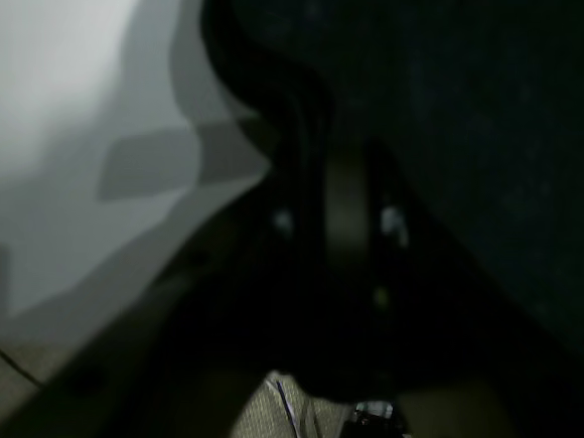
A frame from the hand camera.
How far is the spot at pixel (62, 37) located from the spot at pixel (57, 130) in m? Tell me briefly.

Straight line: 0.019 m.

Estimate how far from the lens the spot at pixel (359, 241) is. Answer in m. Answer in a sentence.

It's about 0.095 m away.

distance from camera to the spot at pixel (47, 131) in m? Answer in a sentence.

It's about 0.118 m away.

